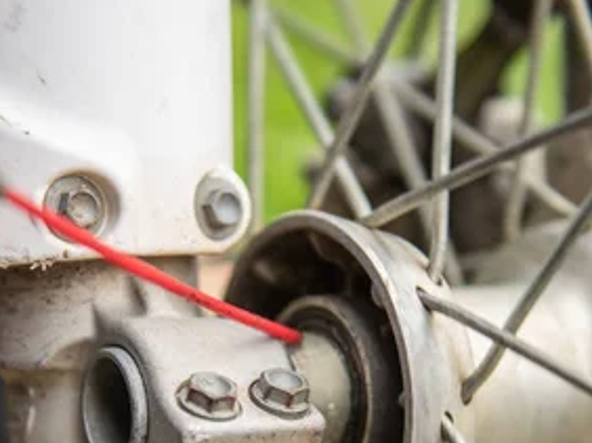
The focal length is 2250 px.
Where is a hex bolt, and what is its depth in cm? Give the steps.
Location: (223, 204)
Opposite edges: (219, 166), (225, 240)
Size in the image = √((225 − 219)² + (240 − 166)²) = 74 px
Real size ≈ 1.5 cm
Depth = focal length × real size / size in the image = 2250 × 1.5 / 74 = 45.6 cm
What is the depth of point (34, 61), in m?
0.43
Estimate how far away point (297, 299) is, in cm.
46.8
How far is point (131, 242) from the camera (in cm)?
45.0
